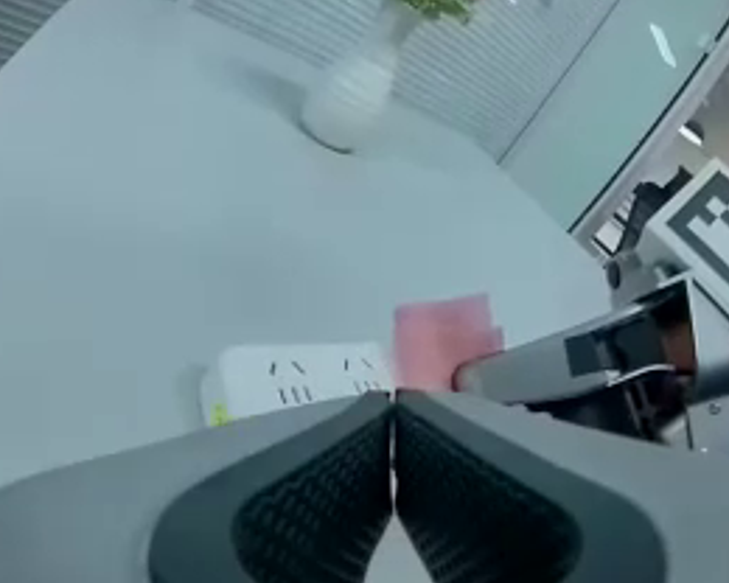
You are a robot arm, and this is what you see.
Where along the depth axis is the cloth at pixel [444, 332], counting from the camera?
9.0 in
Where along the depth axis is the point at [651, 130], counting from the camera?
75.9 in
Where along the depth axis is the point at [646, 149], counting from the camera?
77.4 in
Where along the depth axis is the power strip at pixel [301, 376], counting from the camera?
8.0 in
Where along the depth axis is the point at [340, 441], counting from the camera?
3.5 in
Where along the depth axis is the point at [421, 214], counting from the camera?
21.1 in
